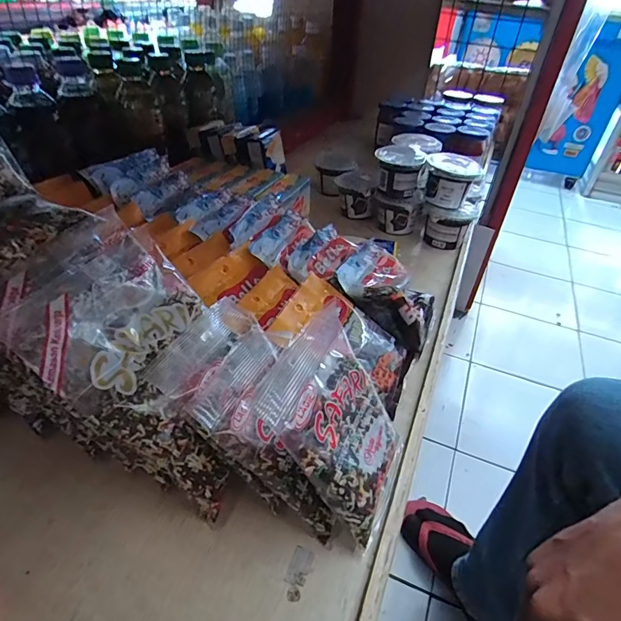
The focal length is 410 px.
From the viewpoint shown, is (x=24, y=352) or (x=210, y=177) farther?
(x=210, y=177)

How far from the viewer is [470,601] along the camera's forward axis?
1.951 ft

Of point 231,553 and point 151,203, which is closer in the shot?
point 231,553

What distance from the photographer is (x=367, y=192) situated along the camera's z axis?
1.949ft

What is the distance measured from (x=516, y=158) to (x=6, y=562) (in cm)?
117.4

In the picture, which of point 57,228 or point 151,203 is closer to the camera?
point 57,228

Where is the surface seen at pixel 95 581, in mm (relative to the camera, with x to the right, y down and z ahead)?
(-123, 156, 239)

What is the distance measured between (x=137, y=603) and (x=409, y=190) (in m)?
0.517

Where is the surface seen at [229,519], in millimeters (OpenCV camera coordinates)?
(-52, 136, 268)

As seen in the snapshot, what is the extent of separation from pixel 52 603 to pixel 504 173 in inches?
45.74

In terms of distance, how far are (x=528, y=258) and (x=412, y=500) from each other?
1118 mm

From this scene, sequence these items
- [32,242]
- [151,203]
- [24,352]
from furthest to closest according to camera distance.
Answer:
[151,203]
[32,242]
[24,352]

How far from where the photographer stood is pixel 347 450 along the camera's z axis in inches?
9.62

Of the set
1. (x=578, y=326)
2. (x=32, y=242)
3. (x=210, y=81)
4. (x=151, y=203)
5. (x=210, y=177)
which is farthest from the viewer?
(x=578, y=326)

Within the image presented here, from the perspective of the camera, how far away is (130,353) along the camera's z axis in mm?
262

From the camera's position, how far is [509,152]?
101.5 centimetres

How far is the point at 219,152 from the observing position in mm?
583

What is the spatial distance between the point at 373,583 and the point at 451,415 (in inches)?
32.05

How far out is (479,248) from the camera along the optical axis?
1148 millimetres

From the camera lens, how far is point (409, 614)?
66.1 cm

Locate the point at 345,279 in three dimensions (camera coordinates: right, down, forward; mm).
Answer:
(33, -29, 387)

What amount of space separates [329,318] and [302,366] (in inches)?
2.23

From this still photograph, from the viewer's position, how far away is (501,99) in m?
0.907
